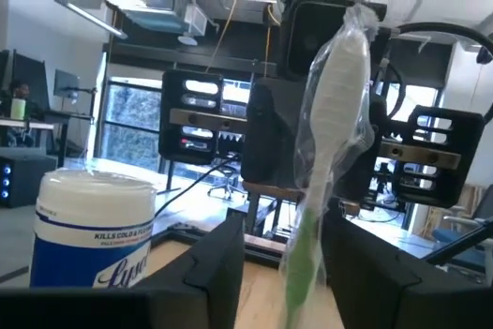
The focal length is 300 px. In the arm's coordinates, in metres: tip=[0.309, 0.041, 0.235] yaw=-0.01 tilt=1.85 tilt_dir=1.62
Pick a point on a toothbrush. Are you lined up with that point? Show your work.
Toothbrush: pixel (324, 149)
Going straight down, the gripper lands at: (285, 224)
Error right in the image ≈ 0.006 m
Error up in the image ≈ -0.008 m (measured parallel to the ground, though from here the point appears above the landing spot)
Image right, in the arm's axes = (cos(yaw), sin(yaw)) = (cos(-0.01), sin(-0.01)) = (1.000, -0.010)
Image up, in the arm's axes = (-sin(yaw), cos(yaw)) = (0.010, 1.000)
Move = error right × image right + error up × image up = 0.006 × (1.000, -0.010) + (-0.008) × (0.010, 1.000) = (0.006, -0.008) m
Goal = tip + move = (0.309, 0.041) + (0.006, -0.008) = (0.315, 0.033) m
Length of the move = √(0.006² + (-0.008)²) = 0.010 m
Lined up (within 0.02 m)? 0.010 < 0.02, so yes
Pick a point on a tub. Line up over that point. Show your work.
Tub: pixel (92, 233)
Going straight down, the gripper lands at: (285, 224)
Error right in the image ≈ -0.144 m
Error up in the image ≈ 0.150 m (measured parallel to the ground, though from here the point appears below the landing spot)
Image right, in the arm's axes = (cos(yaw), sin(yaw)) = (cos(-0.01), sin(-0.01)) = (1.000, -0.010)
Image up, in the arm's axes = (-sin(yaw), cos(yaw)) = (0.010, 1.000)
Move = error right × image right + error up × image up = -0.144 × (1.000, -0.010) + 0.150 × (0.010, 1.000) = (-0.142, 0.151) m
Goal = tip + move = (0.309, 0.041) + (-0.142, 0.151) = (0.167, 0.192) m
Length of the move = √((-0.142)² + 0.151²) = 0.207 m
Lined up to begin with (within 0.02 m)? 0.207 ≥ 0.02, so no
